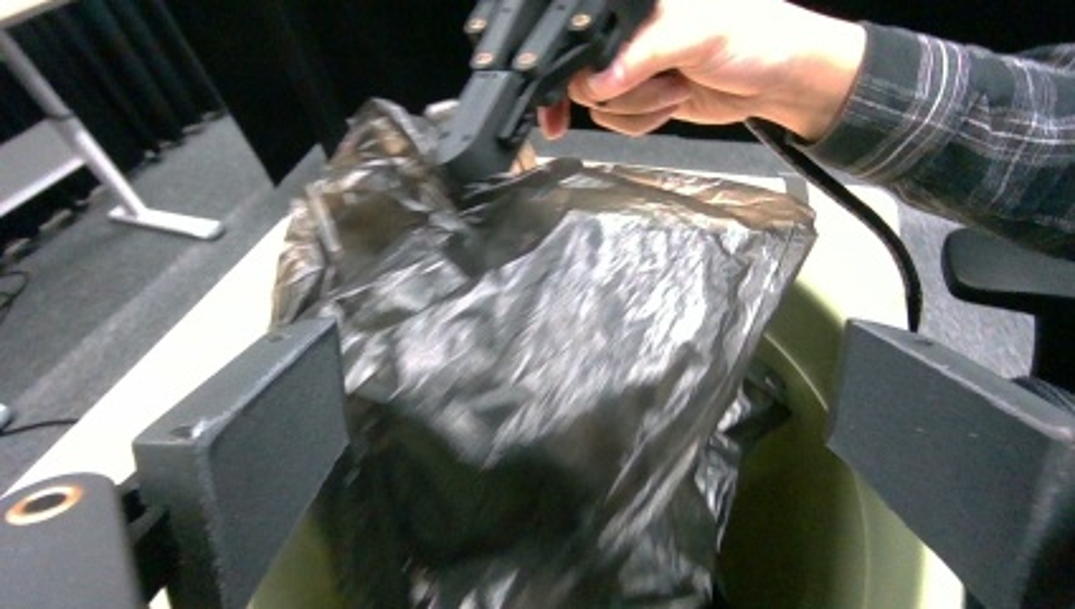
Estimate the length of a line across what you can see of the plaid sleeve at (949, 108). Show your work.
Real size ≈ 8.5 cm
Opposite edges: (938, 213), (957, 44)
Apparent size = √((957 − 938)² + (213 − 44)²) = 170 px
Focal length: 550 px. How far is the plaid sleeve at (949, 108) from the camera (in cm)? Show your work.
Distance from the camera = focal length × real size / apparent size = 550 × 8.5 / 170 = 27.5 cm
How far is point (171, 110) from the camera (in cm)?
222.4
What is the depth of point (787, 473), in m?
0.204
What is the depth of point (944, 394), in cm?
7.3
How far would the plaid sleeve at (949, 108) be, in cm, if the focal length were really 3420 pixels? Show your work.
Distance from the camera = focal length × real size / apparent size = 3420 × 8.5 / 170 = 171.0 cm
